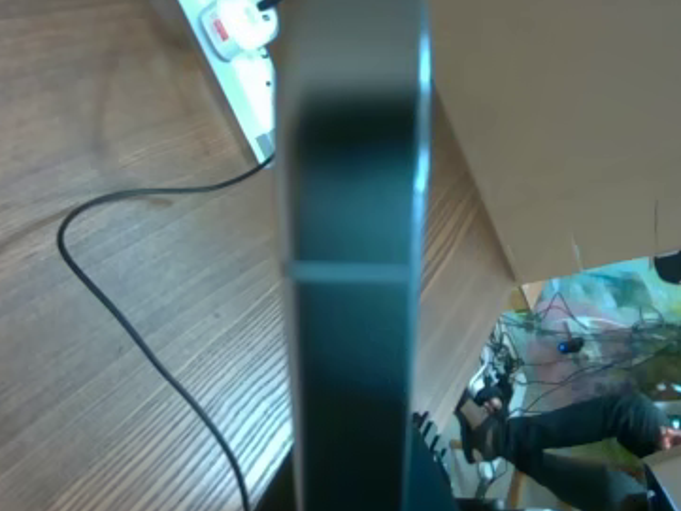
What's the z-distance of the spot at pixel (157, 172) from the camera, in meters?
The camera is 0.482 m from the spot at pixel (157, 172).
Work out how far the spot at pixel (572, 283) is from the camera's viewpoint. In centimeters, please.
Depth: 248.8 cm.
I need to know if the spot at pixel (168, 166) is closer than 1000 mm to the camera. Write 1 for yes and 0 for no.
1
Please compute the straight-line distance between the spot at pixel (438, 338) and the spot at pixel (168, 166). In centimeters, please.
That's roughly 41.1 cm.
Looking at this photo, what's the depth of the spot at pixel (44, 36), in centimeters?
43.0 cm, roughly.
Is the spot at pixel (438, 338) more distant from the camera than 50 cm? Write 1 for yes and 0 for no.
1
